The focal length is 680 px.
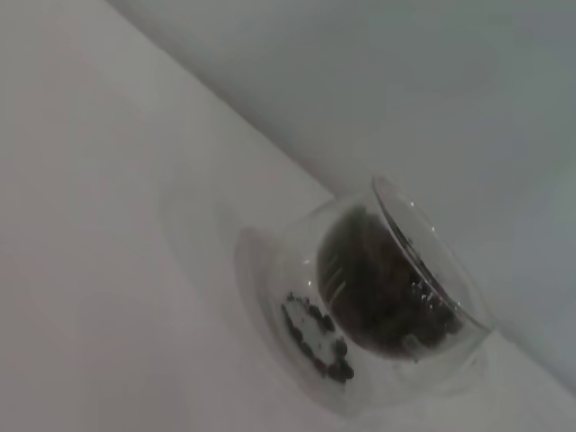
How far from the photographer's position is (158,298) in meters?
0.259

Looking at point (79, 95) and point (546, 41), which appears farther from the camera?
point (546, 41)

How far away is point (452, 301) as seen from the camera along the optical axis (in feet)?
0.950

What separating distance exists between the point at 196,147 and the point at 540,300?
43.8 centimetres

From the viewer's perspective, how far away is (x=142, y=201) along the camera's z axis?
298 mm

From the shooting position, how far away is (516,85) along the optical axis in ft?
1.682

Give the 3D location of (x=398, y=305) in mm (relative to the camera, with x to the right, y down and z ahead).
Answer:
(47, 38, 291)

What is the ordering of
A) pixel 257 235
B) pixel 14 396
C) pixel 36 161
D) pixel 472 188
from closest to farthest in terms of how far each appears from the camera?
pixel 14 396 < pixel 36 161 < pixel 257 235 < pixel 472 188

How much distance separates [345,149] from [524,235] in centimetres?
19.9

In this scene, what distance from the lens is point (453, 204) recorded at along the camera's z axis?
58.6cm

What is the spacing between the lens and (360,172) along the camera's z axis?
55.3 cm

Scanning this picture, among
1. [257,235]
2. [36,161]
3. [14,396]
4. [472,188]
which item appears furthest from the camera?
[472,188]

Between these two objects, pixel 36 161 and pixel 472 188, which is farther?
pixel 472 188

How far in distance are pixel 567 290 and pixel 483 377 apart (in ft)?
0.587

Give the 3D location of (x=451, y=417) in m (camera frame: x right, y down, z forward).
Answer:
(0.102, 0.127, 0.433)

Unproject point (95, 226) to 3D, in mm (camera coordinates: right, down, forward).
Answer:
(-72, 4, 257)

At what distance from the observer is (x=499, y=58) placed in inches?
19.52

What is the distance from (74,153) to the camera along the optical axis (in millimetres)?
279

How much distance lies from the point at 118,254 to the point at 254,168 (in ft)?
0.640

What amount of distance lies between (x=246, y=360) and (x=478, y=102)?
32.2 cm

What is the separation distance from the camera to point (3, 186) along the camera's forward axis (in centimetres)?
23.0

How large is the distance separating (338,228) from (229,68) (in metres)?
0.204

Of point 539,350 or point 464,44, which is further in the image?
point 539,350
